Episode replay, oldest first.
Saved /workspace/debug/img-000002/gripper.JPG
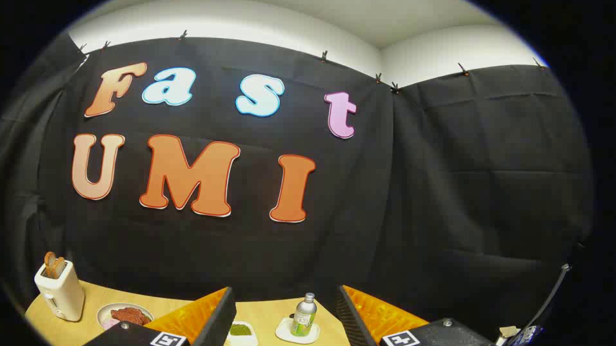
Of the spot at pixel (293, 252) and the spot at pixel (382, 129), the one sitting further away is the spot at pixel (382, 129).
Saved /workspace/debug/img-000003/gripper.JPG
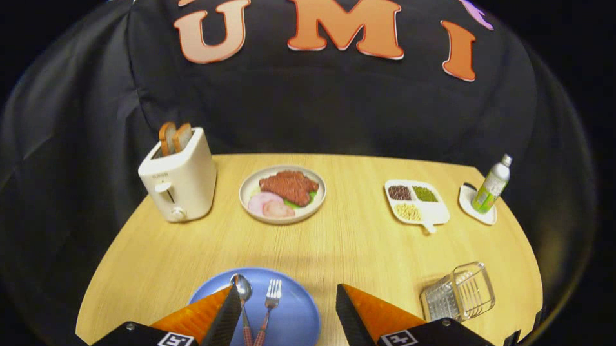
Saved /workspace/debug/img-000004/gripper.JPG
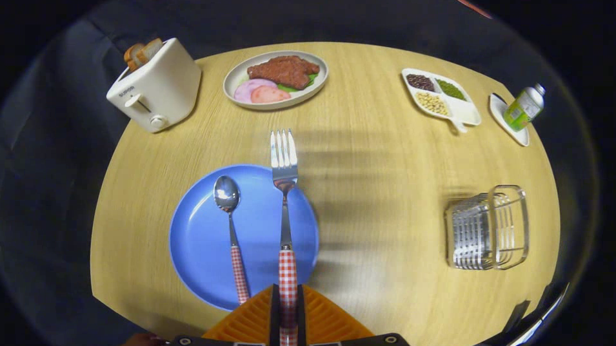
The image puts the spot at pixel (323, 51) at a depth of 0.466 meters.
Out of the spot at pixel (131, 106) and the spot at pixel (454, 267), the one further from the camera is the spot at pixel (131, 106).
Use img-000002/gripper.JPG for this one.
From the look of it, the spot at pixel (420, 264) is 0.755 meters from the camera.
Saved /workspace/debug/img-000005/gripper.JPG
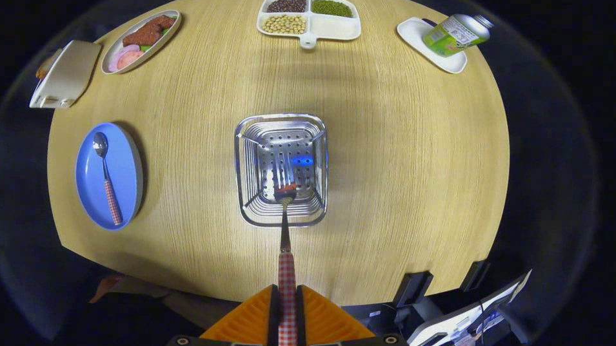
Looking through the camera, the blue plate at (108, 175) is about 0.257 meters away.
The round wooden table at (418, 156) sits 0.272 meters from the camera.
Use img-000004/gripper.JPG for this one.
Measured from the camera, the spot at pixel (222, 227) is 0.265 meters away.
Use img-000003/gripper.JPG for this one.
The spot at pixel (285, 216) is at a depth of 0.443 meters.
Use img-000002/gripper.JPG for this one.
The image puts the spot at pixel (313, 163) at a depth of 0.848 meters.
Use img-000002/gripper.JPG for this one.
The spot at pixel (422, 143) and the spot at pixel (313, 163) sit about 0.538 meters from each other.
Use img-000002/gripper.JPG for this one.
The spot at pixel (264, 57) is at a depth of 0.791 meters.
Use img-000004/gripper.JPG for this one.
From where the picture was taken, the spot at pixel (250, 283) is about 0.228 meters away.
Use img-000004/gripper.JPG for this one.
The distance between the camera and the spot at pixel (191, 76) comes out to 0.382 meters.
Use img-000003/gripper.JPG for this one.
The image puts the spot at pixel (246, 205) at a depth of 0.467 meters.
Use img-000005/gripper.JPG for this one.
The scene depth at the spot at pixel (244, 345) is 0.052 meters.
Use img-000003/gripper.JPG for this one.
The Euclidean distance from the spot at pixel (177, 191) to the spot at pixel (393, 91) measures 0.673 meters.
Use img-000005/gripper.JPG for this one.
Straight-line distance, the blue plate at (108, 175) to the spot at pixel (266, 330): 0.401 meters.
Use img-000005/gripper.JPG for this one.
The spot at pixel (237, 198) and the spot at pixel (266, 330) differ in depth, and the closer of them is the spot at pixel (266, 330).
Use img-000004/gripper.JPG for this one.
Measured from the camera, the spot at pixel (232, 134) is 0.348 meters away.
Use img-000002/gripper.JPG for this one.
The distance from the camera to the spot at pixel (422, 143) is 0.894 meters.
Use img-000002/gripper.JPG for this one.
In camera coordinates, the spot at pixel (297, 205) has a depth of 0.811 meters.
